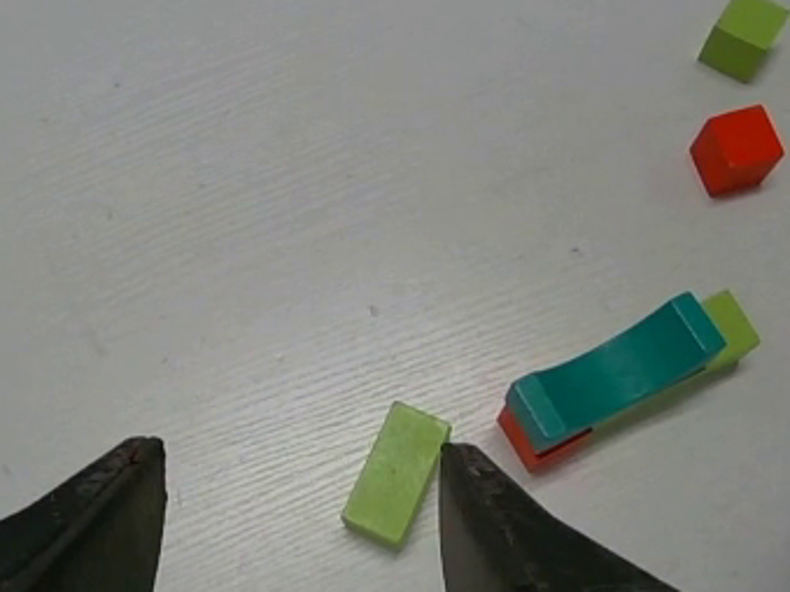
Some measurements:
**If the image is covered over from the top downward, is the red block near (737, 148) hidden before the lime green wooden block near (390, 485)?**
yes

**If the red block near (737, 148) started tipping sideways toward the lime green wooden block near (390, 485), which side of the red block near (737, 148), left or right as the camera sees it, would need a brace?**
left

**If the lime green wooden block near (390, 485) and the lime-green block near (723, 306) were swept leftward together in the camera's view, which of the lime green wooden block near (390, 485) or the lime-green block near (723, 306) would be at the back, liable to be bumped from behind?**
the lime-green block

**Shifting the gripper to the camera's left: is that moving closer to the lime-green block near (723, 306)?**
no

